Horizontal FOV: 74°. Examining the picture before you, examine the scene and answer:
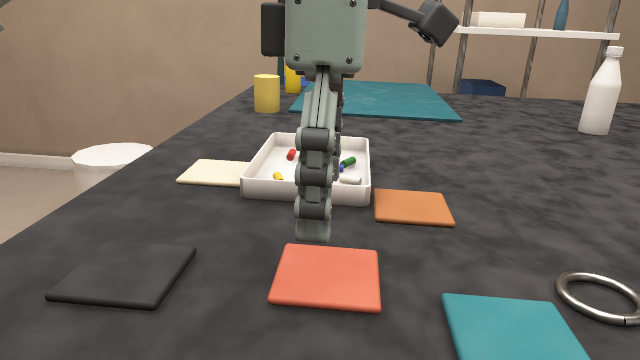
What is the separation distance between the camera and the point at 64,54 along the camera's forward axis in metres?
2.444

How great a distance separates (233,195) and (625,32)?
2426 millimetres

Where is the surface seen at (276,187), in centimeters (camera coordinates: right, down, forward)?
(-5.2, 0.9, 51.1)

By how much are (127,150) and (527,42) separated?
2.030 meters

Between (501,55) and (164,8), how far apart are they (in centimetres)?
181.8

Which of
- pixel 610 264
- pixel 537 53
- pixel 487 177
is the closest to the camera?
pixel 610 264

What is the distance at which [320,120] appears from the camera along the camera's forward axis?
0.266 meters

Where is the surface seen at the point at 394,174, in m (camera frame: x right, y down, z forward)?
(0.111, -0.008, 0.631)

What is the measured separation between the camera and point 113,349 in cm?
28.7

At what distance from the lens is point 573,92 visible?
2268 mm

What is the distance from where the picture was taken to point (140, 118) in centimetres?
254.1

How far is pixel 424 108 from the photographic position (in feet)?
3.490

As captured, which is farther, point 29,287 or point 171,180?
point 171,180

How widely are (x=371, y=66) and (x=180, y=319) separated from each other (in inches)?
84.94

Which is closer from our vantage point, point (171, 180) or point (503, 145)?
point (171, 180)

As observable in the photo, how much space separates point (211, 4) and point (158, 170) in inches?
76.26

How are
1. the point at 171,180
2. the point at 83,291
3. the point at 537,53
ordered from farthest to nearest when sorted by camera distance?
the point at 537,53, the point at 171,180, the point at 83,291

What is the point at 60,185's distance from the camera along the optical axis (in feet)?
7.924

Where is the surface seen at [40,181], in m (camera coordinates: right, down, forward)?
(-1.615, 0.009, 2.458)

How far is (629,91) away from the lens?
2242 mm

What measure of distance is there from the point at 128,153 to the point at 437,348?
5.841 ft

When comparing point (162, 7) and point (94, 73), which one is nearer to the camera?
point (162, 7)

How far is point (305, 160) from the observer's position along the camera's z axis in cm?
27.1
